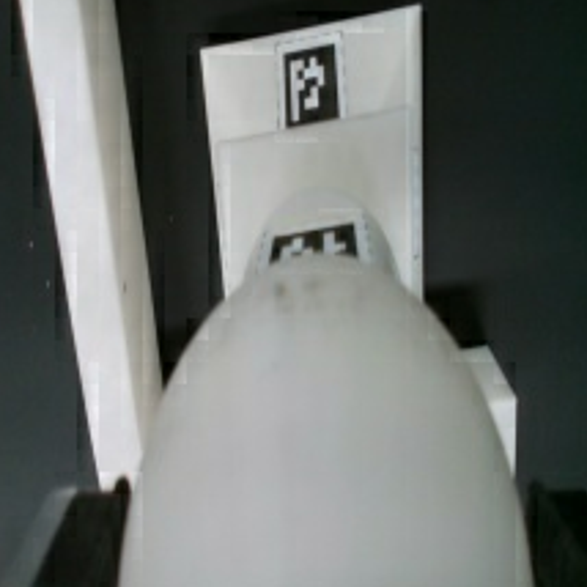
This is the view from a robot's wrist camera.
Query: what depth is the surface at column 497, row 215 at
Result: Somewhere near 189 millimeters.
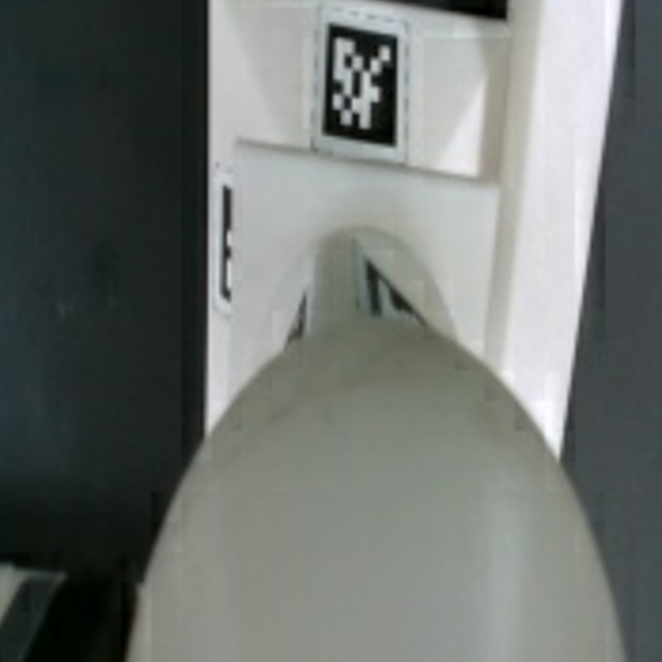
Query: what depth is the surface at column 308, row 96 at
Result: Somewhere near 165 millimeters.
